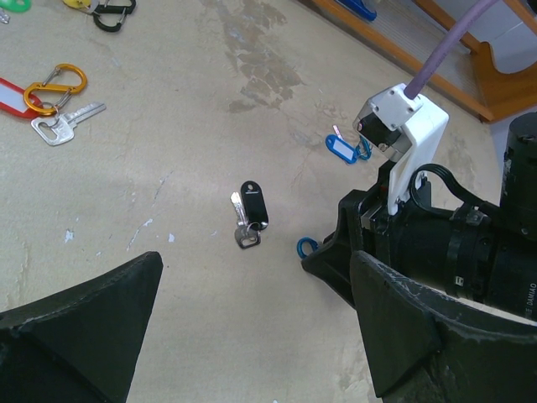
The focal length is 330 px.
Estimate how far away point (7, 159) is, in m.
0.22
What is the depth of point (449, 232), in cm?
20.7
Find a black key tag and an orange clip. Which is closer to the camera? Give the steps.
Black key tag: pixel (250, 191), depth ≈ 31.1 cm
Orange clip: pixel (70, 90), depth ≈ 24.6 cm
Depths: 24.6 < 31.1
Closer: orange clip
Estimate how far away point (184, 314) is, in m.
0.25
